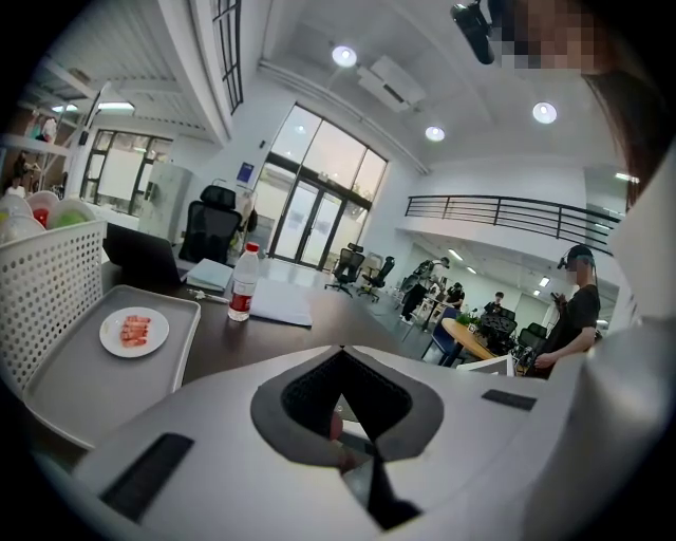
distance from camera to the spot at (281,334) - 42.8 cm
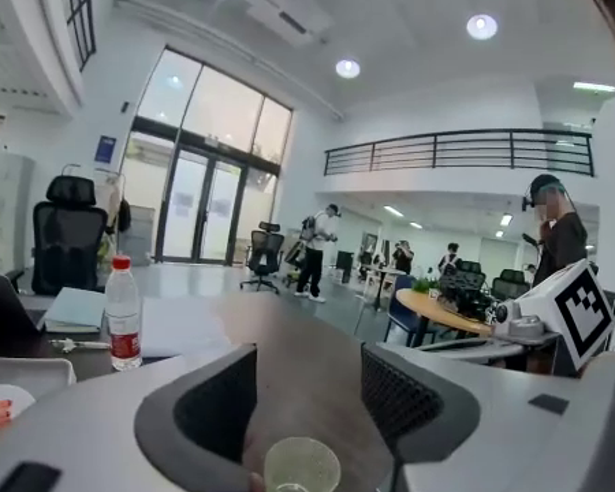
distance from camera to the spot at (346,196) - 549.5 cm
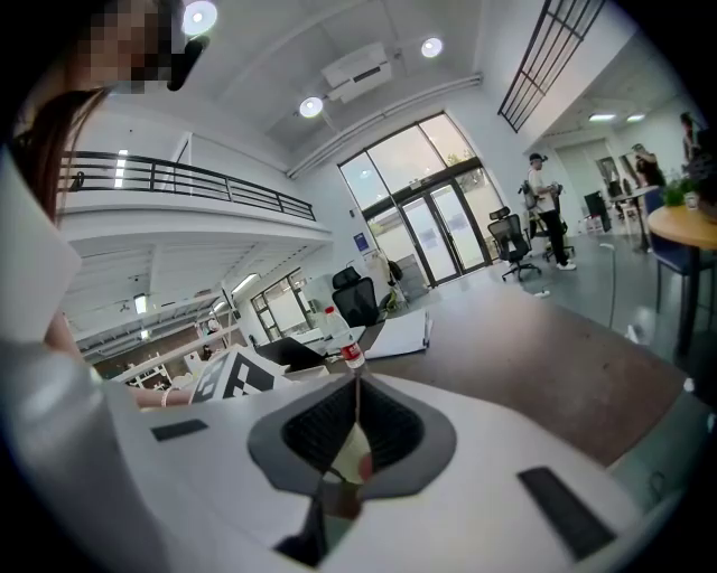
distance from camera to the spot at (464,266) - 376.4 cm
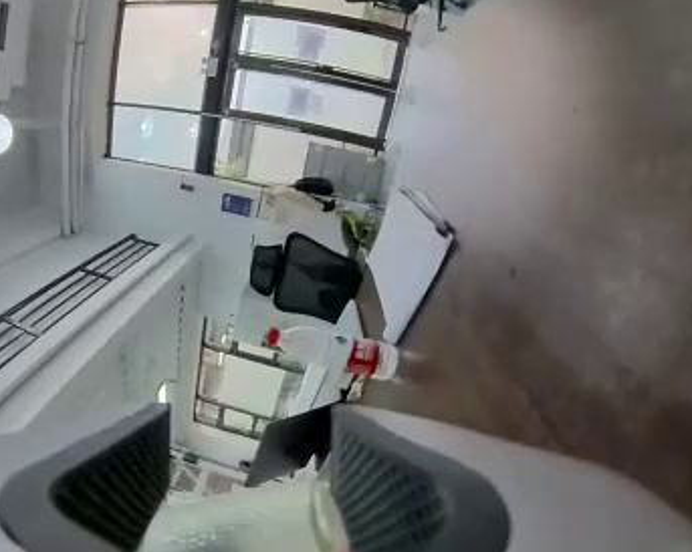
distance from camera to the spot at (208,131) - 371.5 cm
